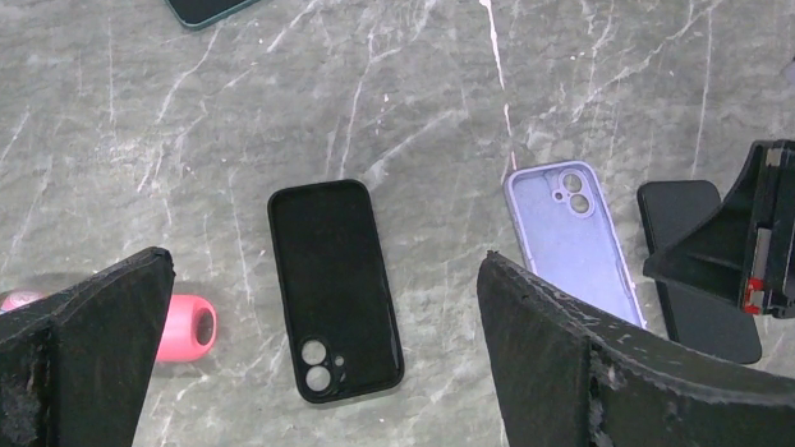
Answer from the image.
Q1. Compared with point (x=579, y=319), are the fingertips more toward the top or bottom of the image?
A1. top

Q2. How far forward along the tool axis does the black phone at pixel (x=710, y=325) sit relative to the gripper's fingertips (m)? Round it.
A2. around 0.11 meters

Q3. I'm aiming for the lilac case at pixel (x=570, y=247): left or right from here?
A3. right

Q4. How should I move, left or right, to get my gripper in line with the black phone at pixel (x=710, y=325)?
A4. right

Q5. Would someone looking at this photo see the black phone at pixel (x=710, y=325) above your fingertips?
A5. no

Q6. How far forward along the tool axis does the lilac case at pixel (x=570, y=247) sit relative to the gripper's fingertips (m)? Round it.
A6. around 0.16 meters

